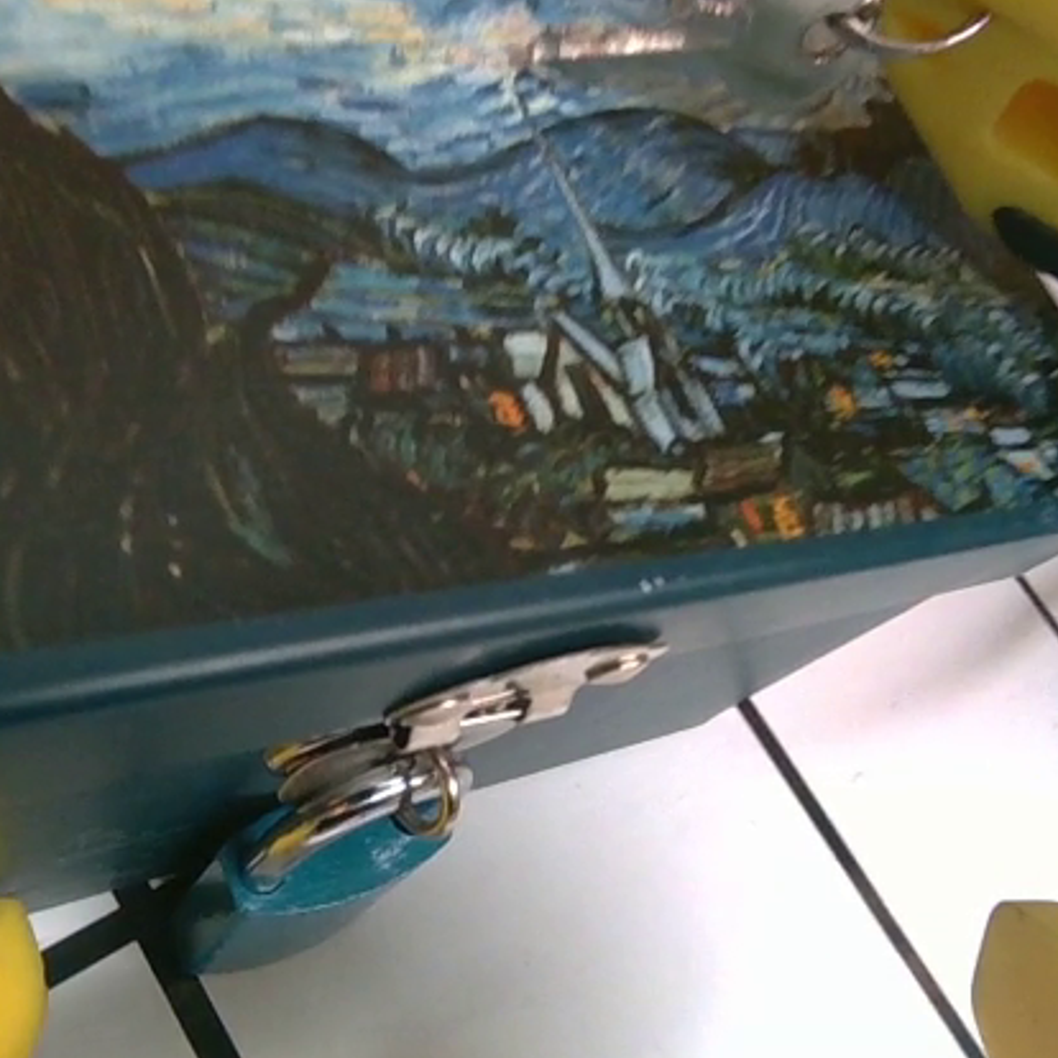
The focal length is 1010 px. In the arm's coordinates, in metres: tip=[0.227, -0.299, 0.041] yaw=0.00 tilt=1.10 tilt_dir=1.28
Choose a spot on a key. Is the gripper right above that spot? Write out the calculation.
Key: at (767, 14)
Where the gripper would land: (368, 1004)
Error right in the picture ≈ -0.003 m
Error up in the picture ≈ 0.070 m
Picture right, in the arm's axes = (cos(yaw), sin(yaw)) = (cos(0.00), sin(0.00)) = (1.000, 0.000)
Picture up, in the arm's axes = (-sin(yaw), cos(yaw)) = (0.000, 1.000)
Move = error right · picture right + error up · picture up = -0.003 · (1.000, 0.000) + 0.070 · (0.000, 1.000) = (-0.003, 0.070) m
New position = tip + move = (0.227, -0.299) + (-0.003, 0.070) = (0.224, -0.229) m
Distance to move = √((-0.003)² + 0.070²) = 0.070 m
Lined up (within 0.02 m)? 0.070 ≥ 0.02, so no
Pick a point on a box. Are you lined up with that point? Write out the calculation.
Box: at (451, 346)
Where the gripper would land: (368, 1004)
Error right in the picture ≈ -0.027 m (measured parallel to the ground, though from here the point appears right of the landing spot)
Error up in the picture ≈ 0.028 m
Picture right, in the arm's axes = (cos(yaw), sin(yaw)) = (cos(0.00), sin(0.00)) = (1.000, 0.000)
Picture up, in the arm's axes = (-sin(yaw), cos(yaw)) = (0.000, 1.000)
Move = error right · picture right + error up · picture up = -0.027 · (1.000, 0.000) + 0.028 · (0.000, 1.000) = (-0.027, 0.028) m
New position = tip + move = (0.227, -0.299) + (-0.027, 0.028) = (0.200, -0.271) m
Distance to move = √((-0.027)² + 0.028²) = 0.039 m
Lined up (within 0.02 m)? 0.039 ≥ 0.02, so no
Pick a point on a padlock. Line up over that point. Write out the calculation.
Padlock: at (307, 867)
Where the gripper would land: (368, 1004)
Error right in the picture ≈ -0.018 m
Error up in the picture ≈ 0.007 m
Picture right, in the arm's axes = (cos(yaw), sin(yaw)) = (cos(0.00), sin(0.00)) = (1.000, 0.000)
Picture up, in the arm's axes = (-sin(yaw), cos(yaw)) = (0.000, 1.000)
Move = error right · picture right + error up · picture up = -0.018 · (1.000, 0.000) + 0.007 · (0.000, 1.000) = (-0.018, 0.007) m
New position = tip + move = (0.227, -0.299) + (-0.018, 0.007) = (0.209, -0.292) m
Distance to move = √((-0.018)² + 0.007²) = 0.019 m
Lined up already (within 0.02 m)? 0.019 < 0.02, so yes
